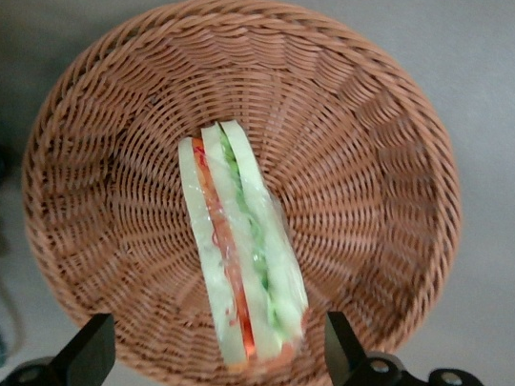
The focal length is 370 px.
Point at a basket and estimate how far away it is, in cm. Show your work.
Position in the image: (351, 145)
Endpoints: (57, 298), (423, 94)
Span in pixels = √((423 - 57)² + (298 - 94)²) = 419 px
True span ≈ 28.0 cm
Depth = focal length · true span / span in pixels = 370 · 28.0 / 419 = 24.7 cm
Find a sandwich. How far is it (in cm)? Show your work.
Position in the image: (257, 300)
Endpoints: (216, 123), (273, 368)
Span in pixels = √((273 - 216)² + (368 - 123)²) = 252 px
True span ≈ 15.9 cm
Depth = focal length · true span / span in pixels = 370 · 15.9 / 252 = 23.3 cm
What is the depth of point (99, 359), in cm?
13.1
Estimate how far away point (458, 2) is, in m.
0.250
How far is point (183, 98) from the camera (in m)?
0.263
